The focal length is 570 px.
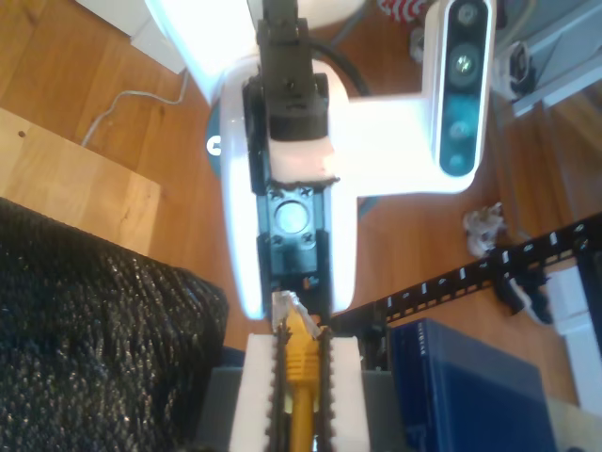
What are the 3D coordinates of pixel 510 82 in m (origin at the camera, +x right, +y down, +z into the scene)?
(1.111, -0.775, 3.168)

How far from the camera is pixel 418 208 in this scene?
8.670ft

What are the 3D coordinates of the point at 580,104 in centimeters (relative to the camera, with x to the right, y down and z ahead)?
(156.1, -68.4, 330.4)

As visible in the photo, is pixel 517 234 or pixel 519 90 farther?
pixel 519 90

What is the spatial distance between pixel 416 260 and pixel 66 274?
2.067 metres

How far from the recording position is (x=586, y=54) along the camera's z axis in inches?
126.87

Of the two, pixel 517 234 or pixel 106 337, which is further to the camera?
pixel 517 234

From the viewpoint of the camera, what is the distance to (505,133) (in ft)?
10.716

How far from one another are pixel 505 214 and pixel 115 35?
2.128 m

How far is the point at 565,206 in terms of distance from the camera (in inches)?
129.78

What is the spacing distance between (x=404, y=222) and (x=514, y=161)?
1049 millimetres

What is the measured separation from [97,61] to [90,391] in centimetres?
142.6

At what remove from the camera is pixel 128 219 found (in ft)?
2.371

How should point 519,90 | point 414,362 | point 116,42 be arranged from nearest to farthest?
1. point 414,362
2. point 116,42
3. point 519,90

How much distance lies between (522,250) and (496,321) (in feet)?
7.864

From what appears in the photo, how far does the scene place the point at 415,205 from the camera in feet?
8.636

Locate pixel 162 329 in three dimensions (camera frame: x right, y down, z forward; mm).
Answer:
(-149, 108, 588)

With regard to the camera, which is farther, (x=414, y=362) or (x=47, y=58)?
(x=47, y=58)

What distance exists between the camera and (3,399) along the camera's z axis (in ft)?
1.544

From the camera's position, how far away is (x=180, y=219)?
1732mm

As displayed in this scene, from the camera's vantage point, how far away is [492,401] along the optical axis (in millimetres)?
565

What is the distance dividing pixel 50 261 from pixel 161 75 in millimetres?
1469

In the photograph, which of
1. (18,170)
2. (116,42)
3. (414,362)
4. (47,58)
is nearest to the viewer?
(414,362)
